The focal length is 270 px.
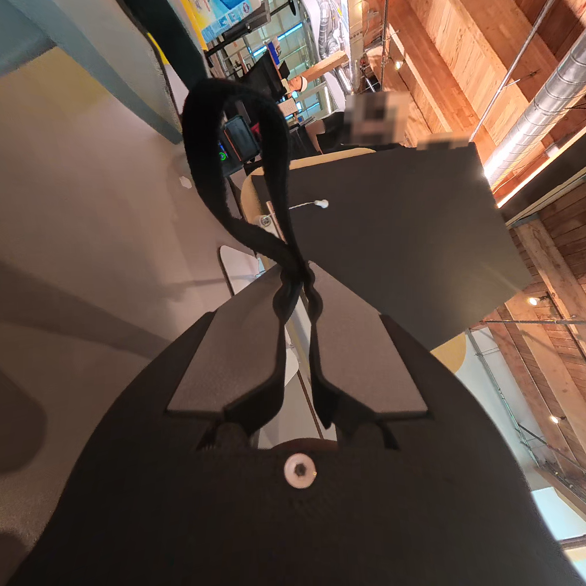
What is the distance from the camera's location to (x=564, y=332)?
3.839 m

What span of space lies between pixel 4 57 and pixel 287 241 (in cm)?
11.0

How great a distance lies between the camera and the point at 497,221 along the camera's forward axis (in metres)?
0.468

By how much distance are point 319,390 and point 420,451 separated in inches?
1.07

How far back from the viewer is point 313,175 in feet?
1.136

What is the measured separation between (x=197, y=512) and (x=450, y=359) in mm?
397

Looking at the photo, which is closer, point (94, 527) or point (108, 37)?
point (94, 527)

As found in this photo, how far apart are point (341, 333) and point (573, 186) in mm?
3991

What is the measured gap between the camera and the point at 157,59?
0.089 meters

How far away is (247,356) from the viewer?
0.079 meters

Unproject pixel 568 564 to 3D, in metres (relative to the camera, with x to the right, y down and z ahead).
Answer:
(0.044, 0.043, 0.042)

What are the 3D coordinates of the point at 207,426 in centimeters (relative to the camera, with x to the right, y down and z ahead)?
(-1.9, 3.0, 6.2)

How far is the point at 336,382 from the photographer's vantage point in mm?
71

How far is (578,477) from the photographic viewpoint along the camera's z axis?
181.72 inches

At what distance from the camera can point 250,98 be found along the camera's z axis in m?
0.077

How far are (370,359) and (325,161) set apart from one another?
343mm

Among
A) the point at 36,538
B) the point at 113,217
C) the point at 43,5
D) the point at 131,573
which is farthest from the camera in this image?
the point at 113,217

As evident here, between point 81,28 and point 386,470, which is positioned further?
point 81,28

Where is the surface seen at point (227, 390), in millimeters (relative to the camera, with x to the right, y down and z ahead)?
(-17, 25, 70)

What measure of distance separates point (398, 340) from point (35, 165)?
9.30 inches

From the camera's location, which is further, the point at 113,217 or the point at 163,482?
the point at 113,217

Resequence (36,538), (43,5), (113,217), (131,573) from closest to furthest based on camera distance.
(131,573) → (43,5) → (36,538) → (113,217)

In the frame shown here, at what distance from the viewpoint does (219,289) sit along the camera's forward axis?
0.338m
